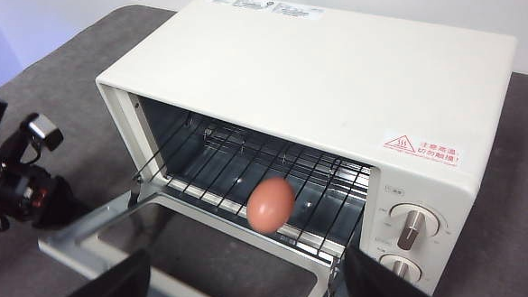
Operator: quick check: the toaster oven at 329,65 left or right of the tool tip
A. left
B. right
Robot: B
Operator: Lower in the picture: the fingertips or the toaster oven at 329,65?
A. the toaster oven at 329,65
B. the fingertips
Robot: B
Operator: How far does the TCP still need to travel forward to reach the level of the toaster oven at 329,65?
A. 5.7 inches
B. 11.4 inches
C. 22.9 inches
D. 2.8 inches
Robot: B
